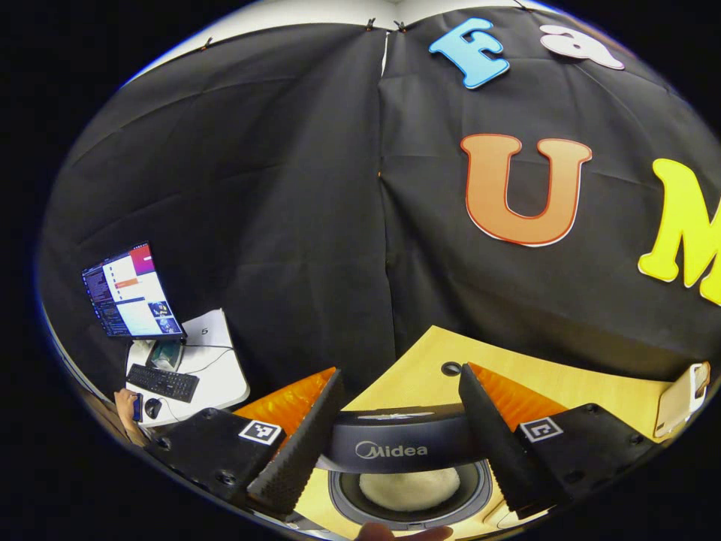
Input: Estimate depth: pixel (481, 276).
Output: 51.9cm
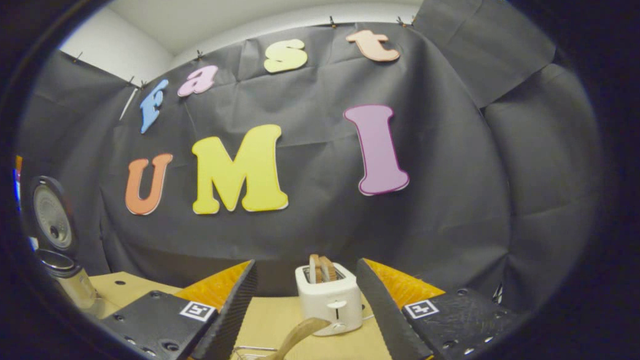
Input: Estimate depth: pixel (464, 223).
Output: 50.7cm
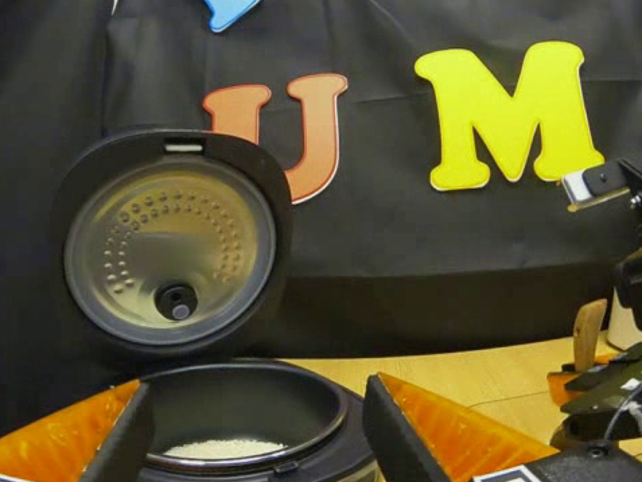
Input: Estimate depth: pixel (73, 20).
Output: 77.3cm
